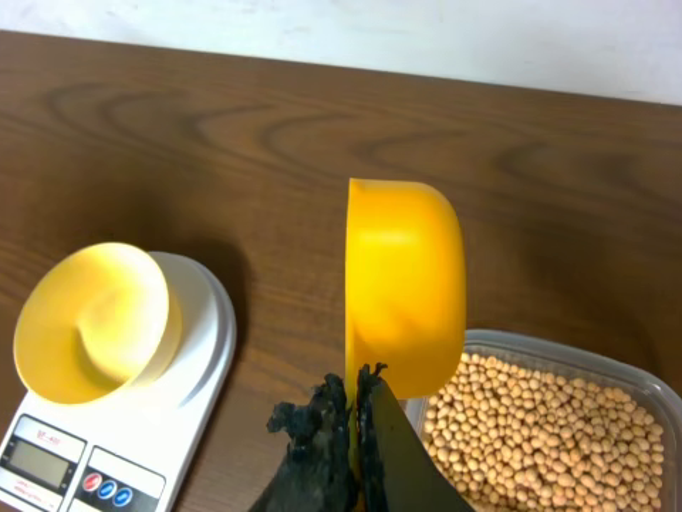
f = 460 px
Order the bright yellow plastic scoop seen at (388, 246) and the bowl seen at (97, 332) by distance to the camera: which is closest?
The bright yellow plastic scoop.
